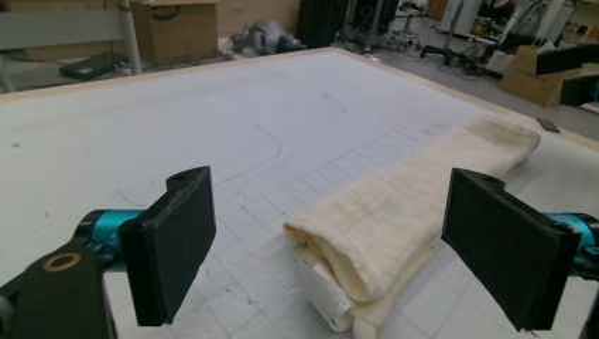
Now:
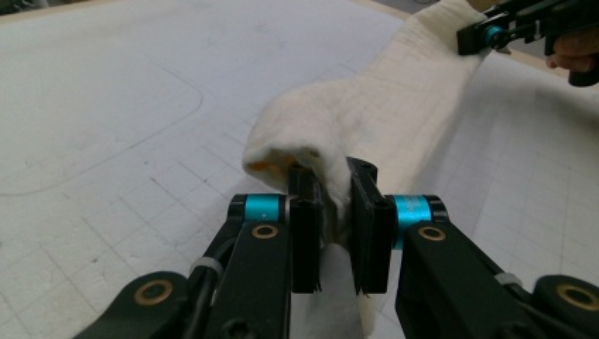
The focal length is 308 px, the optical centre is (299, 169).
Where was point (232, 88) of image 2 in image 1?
[304, 142]
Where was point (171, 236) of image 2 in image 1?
[257, 253]
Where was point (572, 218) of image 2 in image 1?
out of view
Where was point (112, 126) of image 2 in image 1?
[211, 163]
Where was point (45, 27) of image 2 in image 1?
[163, 86]
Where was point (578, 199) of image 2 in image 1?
out of view
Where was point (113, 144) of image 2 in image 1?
[213, 177]
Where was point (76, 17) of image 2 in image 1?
[185, 79]
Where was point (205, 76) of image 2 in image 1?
[282, 131]
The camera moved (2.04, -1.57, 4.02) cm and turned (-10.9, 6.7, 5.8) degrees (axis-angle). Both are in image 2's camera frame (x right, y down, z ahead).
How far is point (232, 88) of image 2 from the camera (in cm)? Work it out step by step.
Match in image 1: (304, 142)
Lens distortion: small
With the camera's turn undone = (304, 142) rotated by (10.9, -6.7, -5.8) degrees = (261, 82)
Parallax in x = 261 - 232 = 29 px
Pixels from centre = 261 - 299 = -38 px
Depth = (focal length * move right - pixels from centre * move ahead) / parallax = (308 * 2.04 - (-38) * 4.02) / 29 = (628.32 - (-152.76)) / 29 = 781.08 / 29 = 26.9 cm
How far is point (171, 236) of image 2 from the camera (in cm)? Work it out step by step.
Match in image 1: (257, 253)
Lens distortion: small
With the camera's turn undone = (257, 253) rotated by (10.9, -6.7, -5.8) degrees = (227, 199)
Parallax in x = 227 - 171 = 56 px
Pixels from centre = 227 - 299 = -72 px
Depth = (focal length * move right - pixels from centre * move ahead) / parallax = (308 * 2.04 - (-72) * 4.02) / 56 = (628.32 - (-289.44)) / 56 = 917.76 / 56 = 16.4 cm
